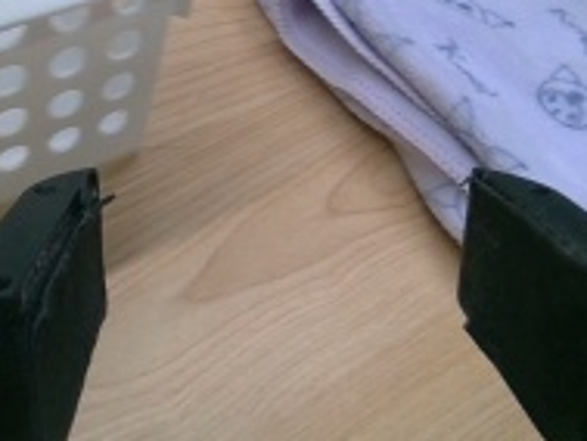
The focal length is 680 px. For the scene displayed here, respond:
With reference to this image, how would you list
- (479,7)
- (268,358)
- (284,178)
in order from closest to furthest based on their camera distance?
(268,358), (284,178), (479,7)

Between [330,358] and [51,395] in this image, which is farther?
[330,358]

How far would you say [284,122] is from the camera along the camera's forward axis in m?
0.233

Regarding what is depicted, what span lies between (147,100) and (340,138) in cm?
7.5

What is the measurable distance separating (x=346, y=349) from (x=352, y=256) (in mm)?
31

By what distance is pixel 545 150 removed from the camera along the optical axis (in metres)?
0.220

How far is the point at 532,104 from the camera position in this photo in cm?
23.2

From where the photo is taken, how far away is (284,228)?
20.9 cm

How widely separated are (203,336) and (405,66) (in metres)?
0.107

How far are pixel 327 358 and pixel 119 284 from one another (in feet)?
0.199

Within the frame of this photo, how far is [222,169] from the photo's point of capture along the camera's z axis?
21.4 cm

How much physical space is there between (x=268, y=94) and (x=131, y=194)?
0.066 metres

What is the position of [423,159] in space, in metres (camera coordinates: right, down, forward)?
(0.041, -0.020, 0.223)

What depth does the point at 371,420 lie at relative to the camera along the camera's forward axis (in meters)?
0.183

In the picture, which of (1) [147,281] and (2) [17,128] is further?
(1) [147,281]

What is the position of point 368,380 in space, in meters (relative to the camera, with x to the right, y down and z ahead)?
(0.019, 0.043, 0.189)

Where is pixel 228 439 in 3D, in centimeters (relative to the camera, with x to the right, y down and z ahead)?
(-1.7, 5.4, 17.0)

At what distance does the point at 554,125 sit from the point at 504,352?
154mm

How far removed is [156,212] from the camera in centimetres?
19.9

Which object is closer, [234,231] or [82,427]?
[82,427]

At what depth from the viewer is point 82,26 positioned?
0.142 metres

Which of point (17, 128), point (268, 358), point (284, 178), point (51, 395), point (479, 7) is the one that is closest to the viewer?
point (51, 395)

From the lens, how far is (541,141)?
22.2cm
